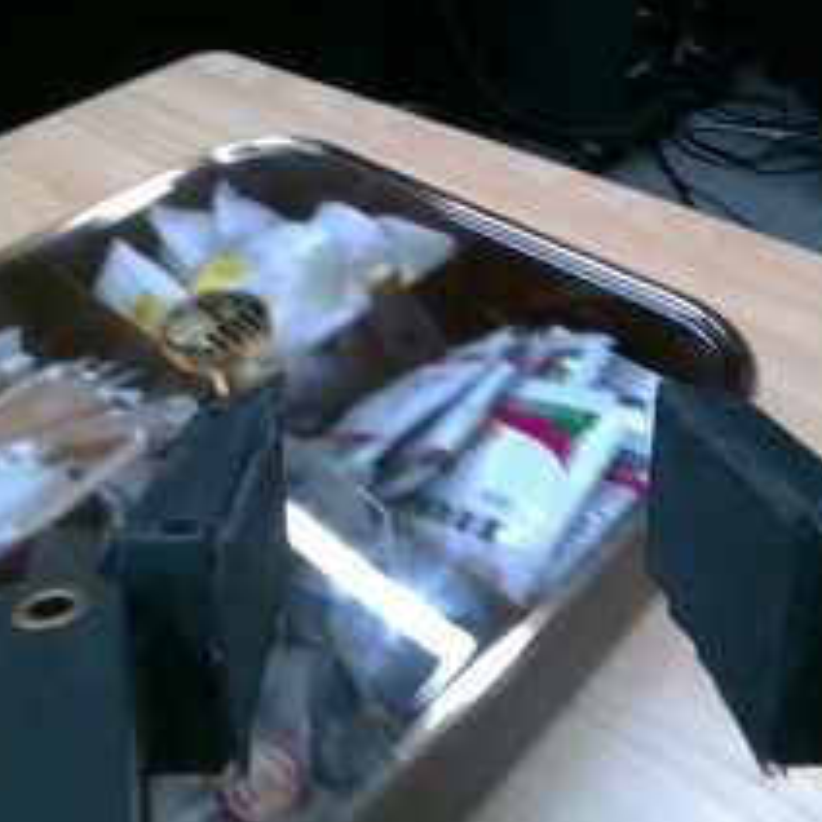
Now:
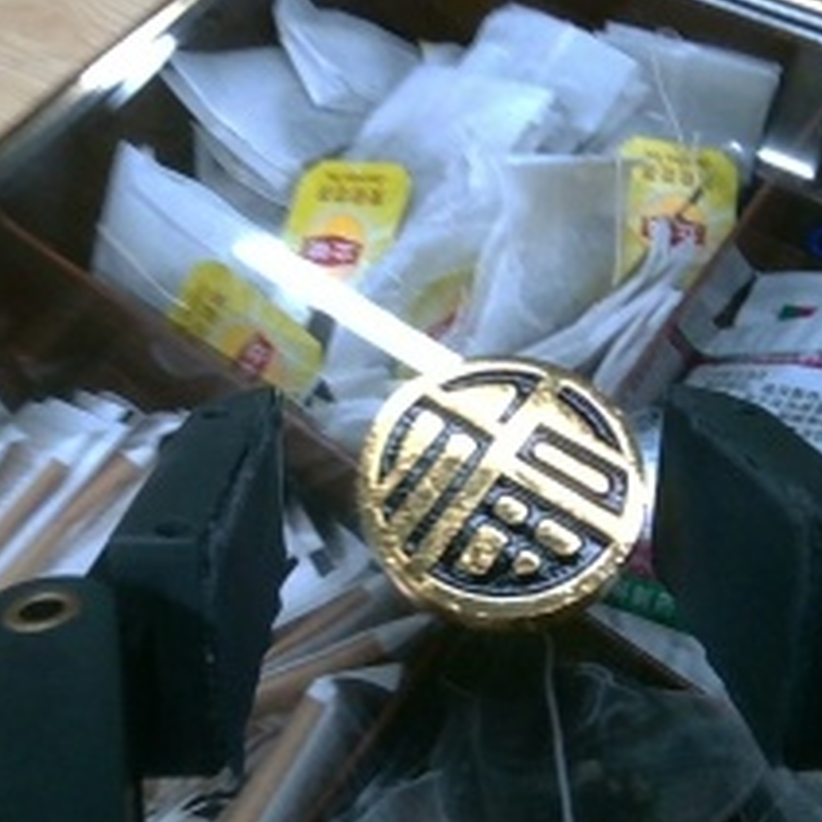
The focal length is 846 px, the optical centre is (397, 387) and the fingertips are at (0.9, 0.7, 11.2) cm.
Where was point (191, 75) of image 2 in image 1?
[163, 217]
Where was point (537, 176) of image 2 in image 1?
[310, 266]
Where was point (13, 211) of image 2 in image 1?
[54, 259]
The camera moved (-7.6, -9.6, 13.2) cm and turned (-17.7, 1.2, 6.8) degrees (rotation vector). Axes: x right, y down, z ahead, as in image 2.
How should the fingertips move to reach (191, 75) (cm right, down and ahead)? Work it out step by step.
Match in image 1: (163, 217)
Lens distortion: small
Corrected for the turn = (163, 217) rotated by (17.7, -1.2, -6.8) degrees = (78, -49)
Shift in y = -49 − 75 = -124 px
Pixels from centre = -49 − 387 = -436 px
Depth = (focal length × move down − pixels from centre × move ahead) / shift = (846 × (-9.6) − (-436) × 13.2) / (-124) = (-8121.6 − (-5755.2)) / (-124) = -2366.4 / (-124) = 19.1 cm
Right of the camera = (x − centre x) × depth / focal length = (191 − 397) × 19.1 / 846 = -4.7 cm
Down from the camera = (y − centre y) × depth / focal length = (75 − 387) × 19.1 / 846 = -7.0 cm
From the fingertips = (right, down, depth) − fingertips = (-4.7, -7.0, 19.1) − (0.9, 0.7, 11.2) = (-5.6, -7.7, 7.9) cm
Between the fingers? no
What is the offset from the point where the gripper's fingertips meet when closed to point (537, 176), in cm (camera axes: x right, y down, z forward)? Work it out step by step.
Match in image 1: (310, 266)
Lens distortion: small
Corrected for the turn = (310, 266) rotated by (17.7, -1.2, -6.8) degrees = (251, -9)
Shift in x = 251 − 537 = -286 px
Pixels from centre = 251 − 397 = -146 px
Depth = (focal length × move right − pixels from centre × move ahead) / shift = (846 × (-7.6) − (-146) × 13.2) / (-286) = (-6429.6 − (-1927.2)) / (-286) = -4502.4 / (-286) = 15.7 cm
Right of the camera = (x − centre x) × depth / focal length = (537 − 397) × 15.7 / 846 = 2.6 cm
Down from the camera = (y − centre y) × depth / focal length = (176 − 387) × 15.7 / 846 = -3.9 cm
From the fingertips = (right, down, depth) − fingertips = (2.6, -3.9, 15.7) − (0.9, 0.7, 11.2) = (1.7, -4.6, 4.5) cm
Between the fingers? no
